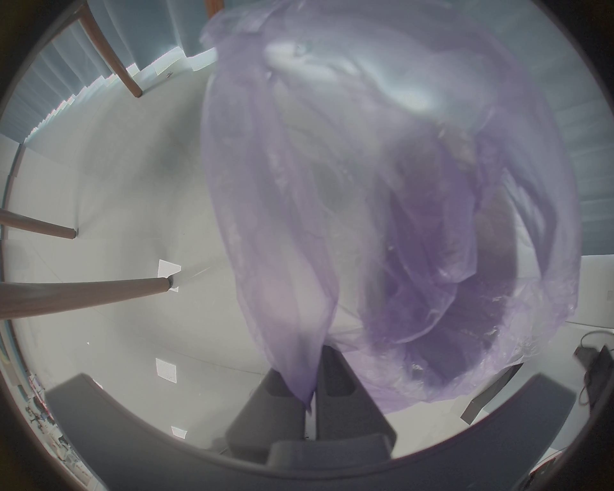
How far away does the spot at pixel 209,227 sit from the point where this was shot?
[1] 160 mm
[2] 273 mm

2

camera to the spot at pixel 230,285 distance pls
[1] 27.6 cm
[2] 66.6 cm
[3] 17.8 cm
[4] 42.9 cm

1

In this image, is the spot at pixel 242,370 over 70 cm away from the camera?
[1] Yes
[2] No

2

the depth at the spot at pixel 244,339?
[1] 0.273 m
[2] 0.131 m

1

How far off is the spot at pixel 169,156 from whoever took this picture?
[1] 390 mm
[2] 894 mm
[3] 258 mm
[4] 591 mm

3

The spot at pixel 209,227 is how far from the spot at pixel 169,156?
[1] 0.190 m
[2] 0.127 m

1

